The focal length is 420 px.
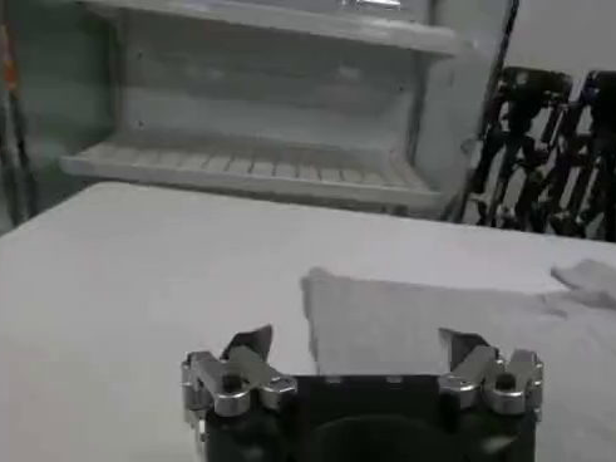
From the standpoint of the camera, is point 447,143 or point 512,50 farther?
point 512,50

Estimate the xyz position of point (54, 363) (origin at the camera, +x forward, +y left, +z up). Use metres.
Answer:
(0.312, 0.186, -0.097)

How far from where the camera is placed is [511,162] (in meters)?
1.118

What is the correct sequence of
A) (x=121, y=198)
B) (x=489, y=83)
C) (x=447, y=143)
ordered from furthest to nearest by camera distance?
1. (x=447, y=143)
2. (x=489, y=83)
3. (x=121, y=198)

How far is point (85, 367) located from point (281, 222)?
33.9cm

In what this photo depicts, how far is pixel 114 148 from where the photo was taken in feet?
3.602

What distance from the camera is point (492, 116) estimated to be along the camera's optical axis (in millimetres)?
1241

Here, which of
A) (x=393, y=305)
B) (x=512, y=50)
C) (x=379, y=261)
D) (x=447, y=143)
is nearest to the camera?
(x=393, y=305)

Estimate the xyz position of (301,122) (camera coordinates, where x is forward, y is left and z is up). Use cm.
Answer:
(133.5, 1.8, 34.7)

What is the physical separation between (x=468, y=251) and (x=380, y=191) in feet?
1.549

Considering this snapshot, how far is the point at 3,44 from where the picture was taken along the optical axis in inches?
31.38

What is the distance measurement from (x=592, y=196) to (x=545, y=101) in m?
0.493

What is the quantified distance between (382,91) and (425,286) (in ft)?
3.200

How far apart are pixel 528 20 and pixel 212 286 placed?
158.7 cm

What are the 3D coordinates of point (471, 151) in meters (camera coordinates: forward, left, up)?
(0.906, -0.364, 0.177)

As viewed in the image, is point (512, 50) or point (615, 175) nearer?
point (615, 175)

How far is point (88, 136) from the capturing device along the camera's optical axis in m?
1.120

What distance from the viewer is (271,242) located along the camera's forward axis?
0.540 m

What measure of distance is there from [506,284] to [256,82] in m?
1.018

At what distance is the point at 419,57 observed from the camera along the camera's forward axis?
1.246 metres

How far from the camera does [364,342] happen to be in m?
0.374

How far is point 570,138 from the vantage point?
1120 mm

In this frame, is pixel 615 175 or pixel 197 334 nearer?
pixel 197 334
